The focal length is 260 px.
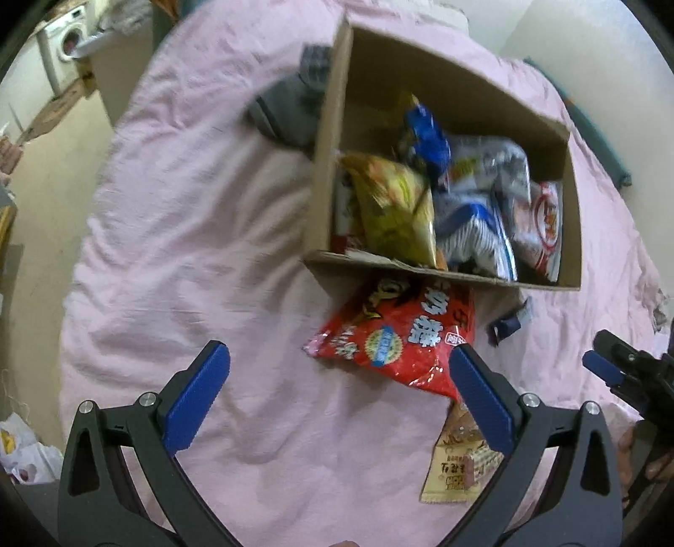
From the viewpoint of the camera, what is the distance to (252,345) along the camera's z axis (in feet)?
0.558

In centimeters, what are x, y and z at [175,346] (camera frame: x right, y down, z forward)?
(-11.8, 5.5, 15.5)

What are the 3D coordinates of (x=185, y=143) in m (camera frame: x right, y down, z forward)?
(-0.164, -0.136, 0.220)

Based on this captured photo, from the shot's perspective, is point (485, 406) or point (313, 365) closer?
point (485, 406)

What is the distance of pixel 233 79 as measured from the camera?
271mm

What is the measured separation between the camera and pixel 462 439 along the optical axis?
171 millimetres

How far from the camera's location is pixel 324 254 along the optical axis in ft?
0.436

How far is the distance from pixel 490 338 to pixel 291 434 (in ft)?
0.689

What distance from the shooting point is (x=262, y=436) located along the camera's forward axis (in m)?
0.149

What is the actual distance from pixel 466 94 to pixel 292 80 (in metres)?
0.200

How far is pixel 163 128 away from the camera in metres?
0.220

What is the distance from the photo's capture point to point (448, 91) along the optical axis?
0.620 feet

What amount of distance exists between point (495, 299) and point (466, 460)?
0.171m

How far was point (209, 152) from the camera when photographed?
223mm

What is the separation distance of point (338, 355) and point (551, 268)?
0.246 m

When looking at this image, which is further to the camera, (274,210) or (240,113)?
(240,113)

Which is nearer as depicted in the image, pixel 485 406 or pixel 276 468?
pixel 485 406

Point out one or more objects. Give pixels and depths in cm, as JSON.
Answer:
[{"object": "pink bedspread", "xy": [177, 235], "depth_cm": 18.5}, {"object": "red snack bag", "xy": [405, 341], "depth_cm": 16.0}, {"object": "yellow bag", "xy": [396, 210], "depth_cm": 15.6}, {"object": "grey garment", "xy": [287, 109], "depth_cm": 23.6}, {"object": "blue bag", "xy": [428, 139], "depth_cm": 18.1}, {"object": "open cardboard box", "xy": [329, 139], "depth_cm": 13.5}]
